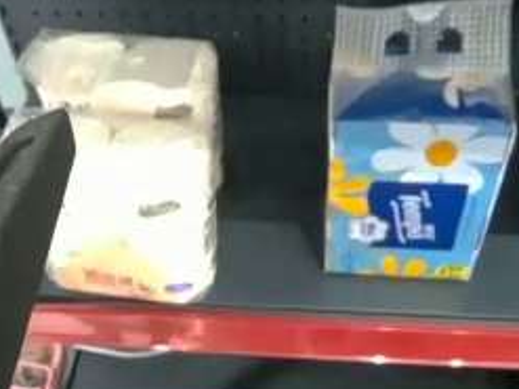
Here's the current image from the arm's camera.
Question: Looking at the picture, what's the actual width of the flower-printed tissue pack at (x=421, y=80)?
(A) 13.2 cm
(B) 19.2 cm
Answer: (A) 13.2 cm

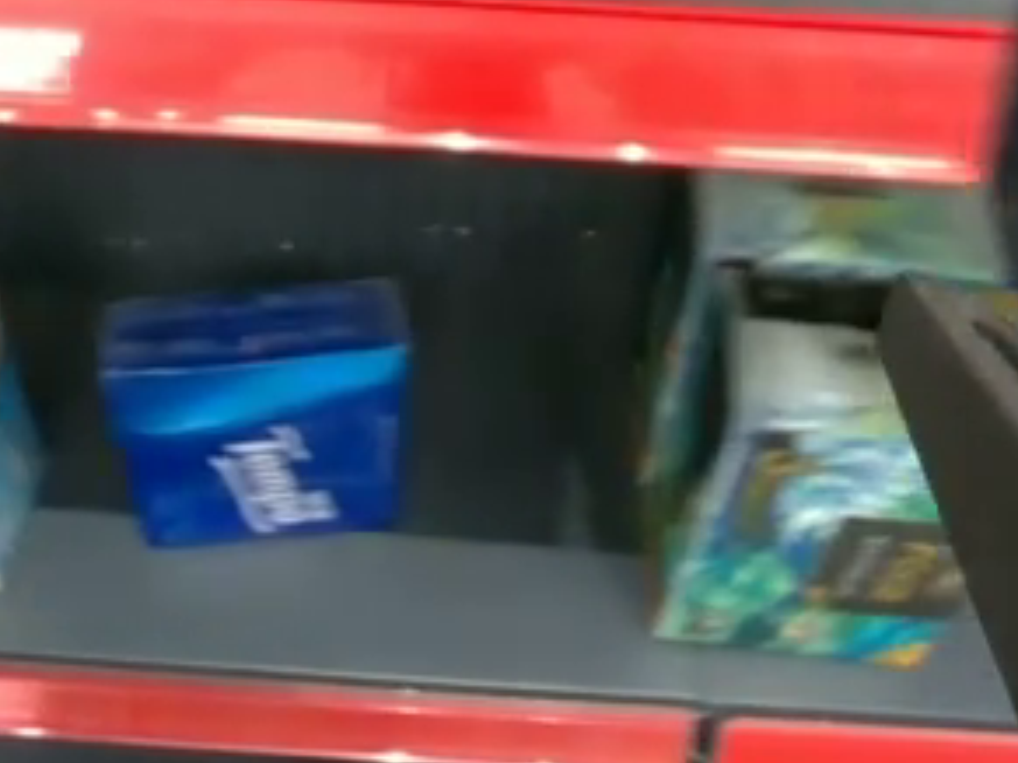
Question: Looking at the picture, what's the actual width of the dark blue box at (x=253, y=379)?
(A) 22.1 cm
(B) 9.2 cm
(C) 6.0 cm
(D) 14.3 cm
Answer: (D) 14.3 cm

